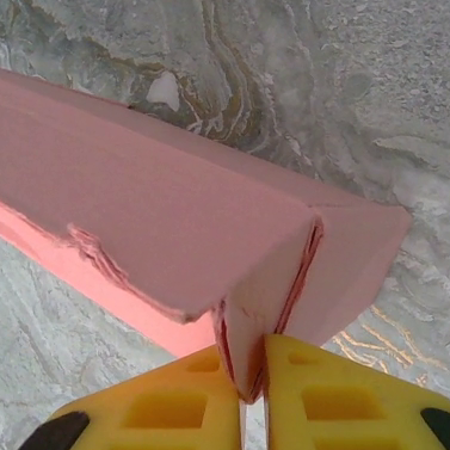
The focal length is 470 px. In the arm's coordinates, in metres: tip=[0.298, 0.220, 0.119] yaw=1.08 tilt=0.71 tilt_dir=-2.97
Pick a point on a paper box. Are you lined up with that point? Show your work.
Paper box: at (105, 184)
Where the gripper would land if lowered straight down: (372, 295)
Error right in the picture ≈ -0.024 m
Error up in the picture ≈ 0.036 m
Picture right, in the arm's axes = (cos(yaw), sin(yaw)) = (cos(1.08), sin(1.08)) = (0.471, 0.882)
Picture up, in the arm's axes = (-sin(yaw), cos(yaw)) = (-0.882, 0.471)
Move = error right × picture right + error up × picture up = -0.024 × (0.471, 0.882) + 0.036 × (-0.882, 0.471) = (-0.043, -0.004) m
Target = tip + move = (0.298, 0.220) + (-0.043, -0.004) = (0.255, 0.216) m
Length of the move = √((-0.043)² + (-0.004)²) = 0.043 m
Lined up (within 0.02 m)? 0.043 ≥ 0.02, so no
